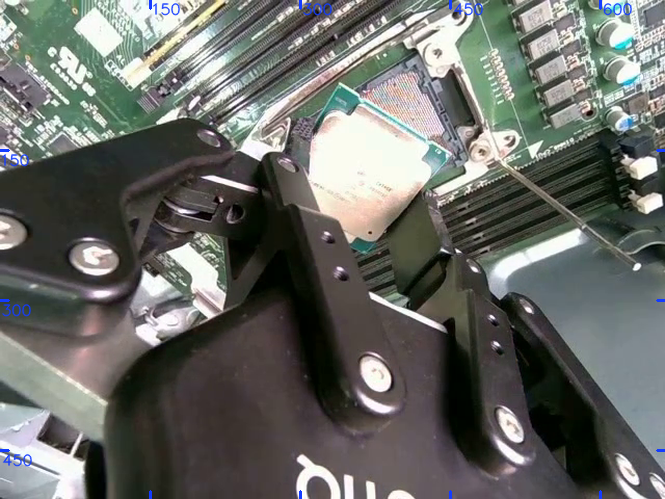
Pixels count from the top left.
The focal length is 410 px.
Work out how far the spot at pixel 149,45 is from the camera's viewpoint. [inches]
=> 6.1
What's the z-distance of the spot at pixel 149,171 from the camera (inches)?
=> 3.3
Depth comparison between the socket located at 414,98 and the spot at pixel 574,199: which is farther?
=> spot at pixel 574,199
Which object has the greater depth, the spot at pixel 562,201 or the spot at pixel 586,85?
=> spot at pixel 562,201
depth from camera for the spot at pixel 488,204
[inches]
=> 7.7
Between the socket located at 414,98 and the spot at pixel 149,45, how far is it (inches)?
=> 4.1
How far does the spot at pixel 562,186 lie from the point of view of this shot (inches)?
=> 7.4
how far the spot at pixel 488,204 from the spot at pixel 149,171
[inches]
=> 6.3
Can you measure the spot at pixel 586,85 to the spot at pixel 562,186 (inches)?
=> 1.8
